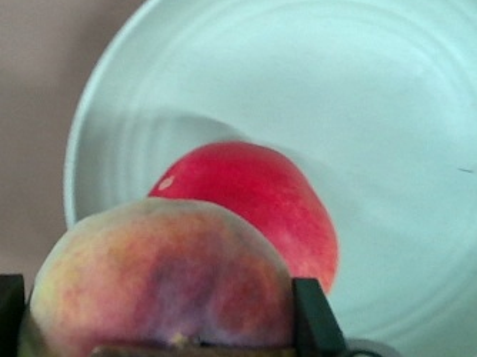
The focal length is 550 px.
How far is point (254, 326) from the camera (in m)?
0.131
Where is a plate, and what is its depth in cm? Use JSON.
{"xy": [367, 50], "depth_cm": 24.4}
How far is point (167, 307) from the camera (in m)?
0.125
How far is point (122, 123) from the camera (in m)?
0.241
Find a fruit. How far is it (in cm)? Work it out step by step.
Position in the image: (147, 272)
Edges: (24, 317), (292, 317)
Span in the image = 292 - 24 = 268 px
True span ≈ 6.5 cm
Distance = focal length * true span / span in the image = 550 * 6.5 / 268 = 13.3 cm
